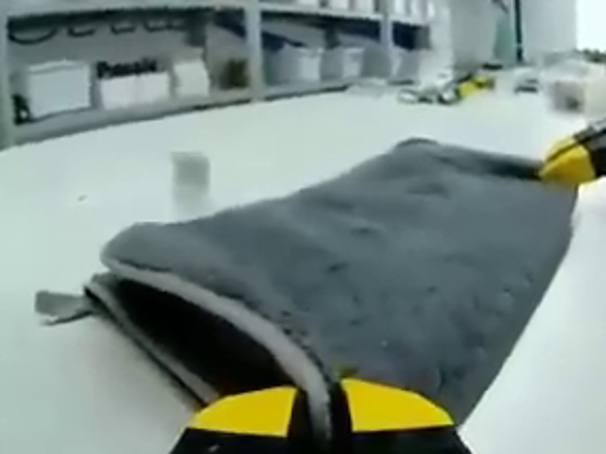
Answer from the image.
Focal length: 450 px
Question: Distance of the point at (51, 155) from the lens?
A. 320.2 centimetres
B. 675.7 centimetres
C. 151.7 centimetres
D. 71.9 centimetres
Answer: D

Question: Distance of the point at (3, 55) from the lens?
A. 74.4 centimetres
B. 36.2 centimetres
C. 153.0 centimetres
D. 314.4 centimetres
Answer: C

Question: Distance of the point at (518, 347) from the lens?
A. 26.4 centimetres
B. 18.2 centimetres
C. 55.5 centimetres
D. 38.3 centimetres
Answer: B

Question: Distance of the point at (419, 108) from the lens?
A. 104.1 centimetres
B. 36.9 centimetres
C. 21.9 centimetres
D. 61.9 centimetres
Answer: A

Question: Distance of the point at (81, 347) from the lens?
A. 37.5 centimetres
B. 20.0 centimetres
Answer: B

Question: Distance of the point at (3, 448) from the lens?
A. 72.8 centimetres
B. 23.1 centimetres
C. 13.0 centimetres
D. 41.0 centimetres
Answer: C

